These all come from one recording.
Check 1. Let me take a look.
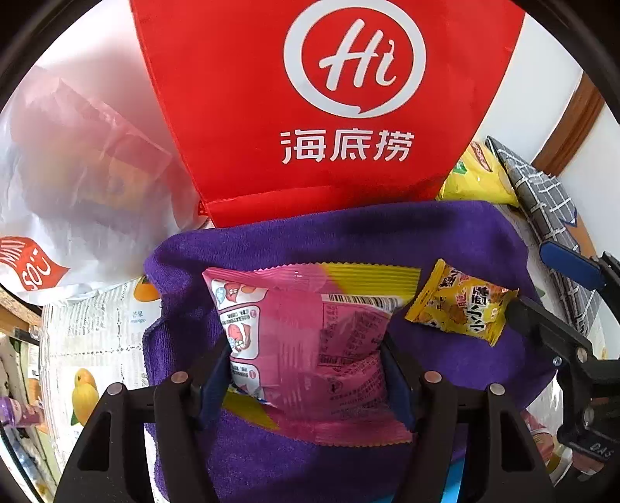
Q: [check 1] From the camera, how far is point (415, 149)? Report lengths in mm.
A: 150 millimeters
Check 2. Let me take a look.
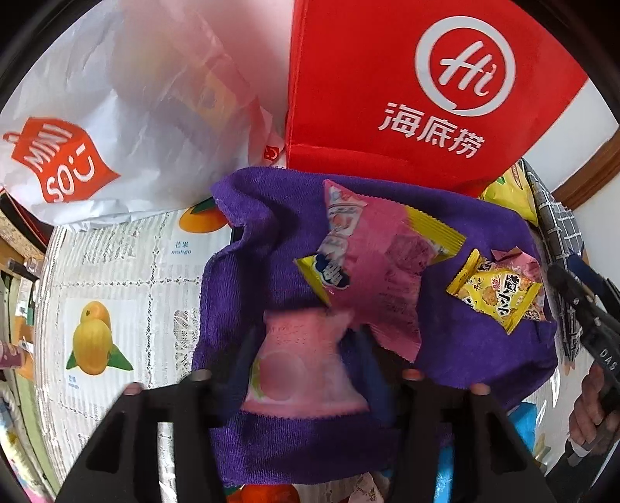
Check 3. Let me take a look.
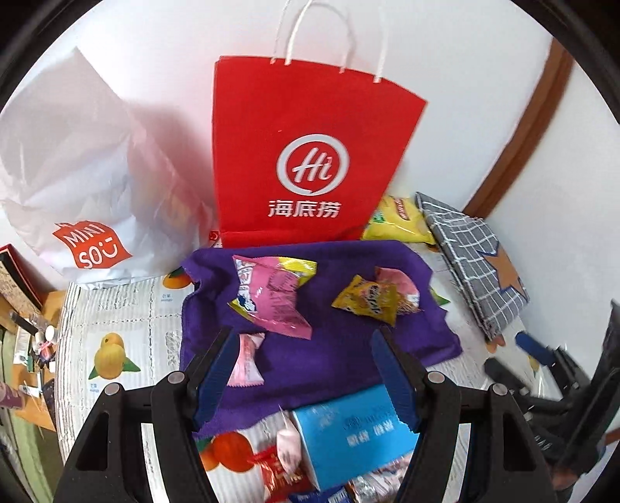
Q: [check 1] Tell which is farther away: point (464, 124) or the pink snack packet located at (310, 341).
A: point (464, 124)
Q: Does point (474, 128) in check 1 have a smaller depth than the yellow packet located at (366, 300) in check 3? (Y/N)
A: Y
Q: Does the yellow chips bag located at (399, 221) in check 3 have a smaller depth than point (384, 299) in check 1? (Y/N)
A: N
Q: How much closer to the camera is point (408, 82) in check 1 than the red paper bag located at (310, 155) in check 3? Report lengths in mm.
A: 142 millimeters
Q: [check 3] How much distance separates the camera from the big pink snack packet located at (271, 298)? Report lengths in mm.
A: 253 millimeters
